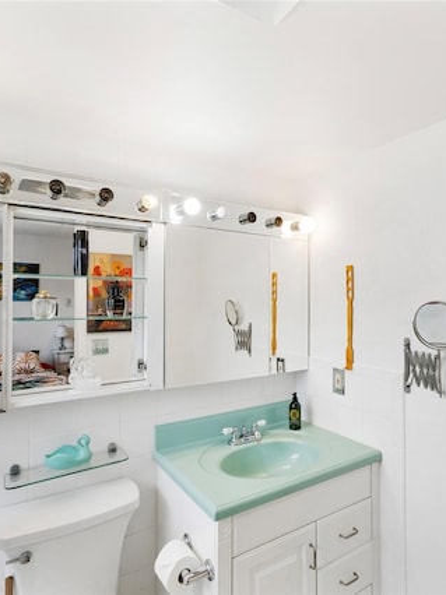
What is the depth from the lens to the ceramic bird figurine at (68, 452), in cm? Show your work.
Edge pixels: (44, 464), (90, 440)
True size parallel to the image plane ≈ 19.3 cm
Size in the image = √((90 - 44)² + (464 - 440)²) = 52 px
Focal length ≈ 370 px
Distance = focal length · true size / size in the image = 370 · 19.3 / 52 = 137.3 cm
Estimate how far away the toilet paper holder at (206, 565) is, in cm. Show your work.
Edge pixels: (187, 533), (187, 585)
True size parallel to the image plane ≈ 17.4 cm
Size in the image = 585 - 533 = 52 px
Distance = focal length · true size / size in the image = 370 · 17.4 / 52 = 123.8 cm
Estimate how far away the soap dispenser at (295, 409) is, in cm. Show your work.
Edge pixels: (294, 392), (294, 430)
True size parallel to the image plane ≈ 20.4 cm
Size in the image = 430 - 392 = 38 px
Distance = focal length · true size / size in the image = 370 · 20.4 / 38 = 198.6 cm
